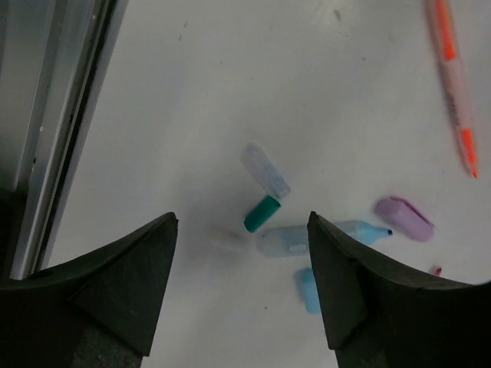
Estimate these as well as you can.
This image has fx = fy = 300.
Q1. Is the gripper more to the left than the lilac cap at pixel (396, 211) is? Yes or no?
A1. yes

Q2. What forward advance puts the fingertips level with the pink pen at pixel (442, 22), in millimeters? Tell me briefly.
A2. 101 mm or so.

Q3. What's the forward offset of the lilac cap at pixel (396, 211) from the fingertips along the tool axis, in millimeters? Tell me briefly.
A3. About 41 mm along the axis.

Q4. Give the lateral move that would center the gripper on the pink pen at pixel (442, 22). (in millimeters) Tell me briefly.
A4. 115 mm to the right, approximately.

